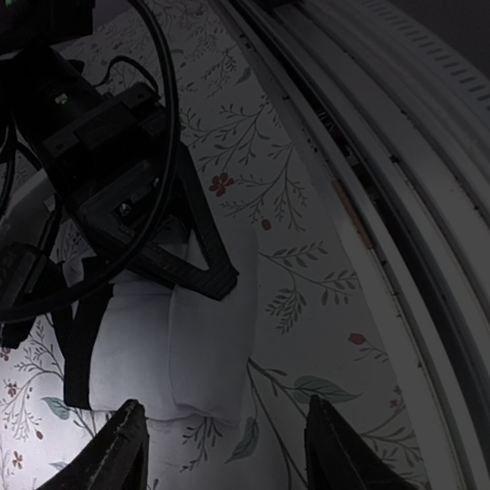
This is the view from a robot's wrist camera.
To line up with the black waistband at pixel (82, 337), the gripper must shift left.
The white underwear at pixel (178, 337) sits 7.2 centimetres from the gripper's fingertips.
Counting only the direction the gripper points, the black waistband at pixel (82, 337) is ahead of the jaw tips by 10.0 centimetres.
